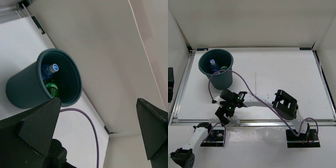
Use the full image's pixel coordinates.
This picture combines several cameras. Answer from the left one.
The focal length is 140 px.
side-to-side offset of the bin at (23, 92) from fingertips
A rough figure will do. 0.29 meters to the left
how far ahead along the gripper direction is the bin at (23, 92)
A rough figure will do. 0.21 meters
